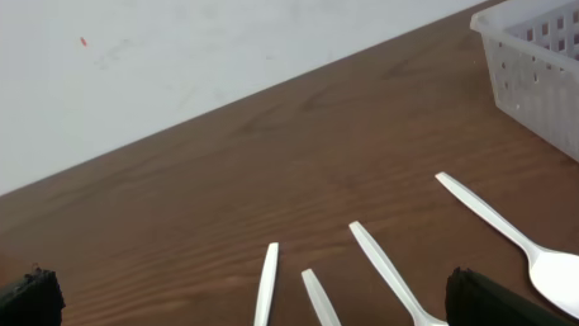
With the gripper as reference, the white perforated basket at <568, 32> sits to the right.
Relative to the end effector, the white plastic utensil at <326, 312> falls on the right.
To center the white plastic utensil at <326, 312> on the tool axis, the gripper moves 5.2cm right and 14.7cm down.
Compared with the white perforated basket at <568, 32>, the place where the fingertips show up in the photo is lower.
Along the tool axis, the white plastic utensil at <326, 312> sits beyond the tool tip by 12.6cm.
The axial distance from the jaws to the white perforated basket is 28.9cm.
